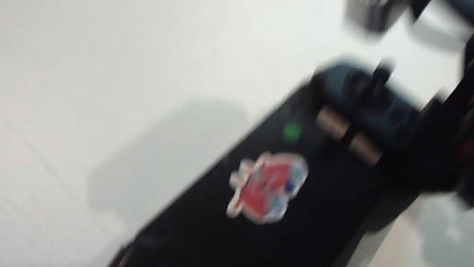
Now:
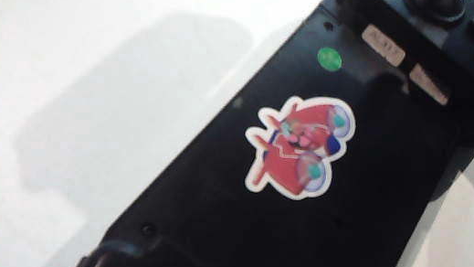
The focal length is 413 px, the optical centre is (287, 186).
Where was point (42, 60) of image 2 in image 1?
[107, 129]
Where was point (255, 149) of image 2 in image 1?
[235, 188]
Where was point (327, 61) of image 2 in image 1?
[290, 134]
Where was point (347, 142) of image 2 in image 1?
[300, 186]
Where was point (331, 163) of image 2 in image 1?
[288, 197]
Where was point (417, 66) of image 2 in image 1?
[356, 136]
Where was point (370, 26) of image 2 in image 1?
[324, 106]
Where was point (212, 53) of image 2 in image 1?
[217, 124]
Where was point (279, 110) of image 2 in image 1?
[254, 162]
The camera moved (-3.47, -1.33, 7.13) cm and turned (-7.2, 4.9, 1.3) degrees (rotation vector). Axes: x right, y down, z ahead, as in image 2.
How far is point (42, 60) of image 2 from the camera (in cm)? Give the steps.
Same point in image 1: (107, 129)
Lens distortion: small
Corrected for the turn = (107, 129) rotated by (7.2, -4.9, -1.3) degrees = (56, 76)
Shift in y = 76 - 60 = 16 px
Pixels from centre = 76 - 186 = -110 px
Depth = (focal length * move down - pixels from centre * move ahead) / shift = (413 * (-1.33) - (-110) * 7.13) / 16 = (-549.29 - (-784.3)) / 16 = 235.01 / 16 = 14.7 cm
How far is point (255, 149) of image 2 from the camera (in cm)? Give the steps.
Same point in image 1: (235, 188)
Lens distortion: small
Corrected for the turn = (235, 188) rotated by (7.2, -4.9, -1.3) degrees = (198, 137)
Shift in x = 198 - 255 = -57 px
Pixels from centre = 198 - 287 = -89 px
Depth = (focal length * move right - pixels from centre * move ahead) / shift = (413 * (-3.47) - (-89) * 7.13) / (-57) = (-1433.11 - (-634.57)) / (-57) = -798.54 / (-57) = 14.0 cm
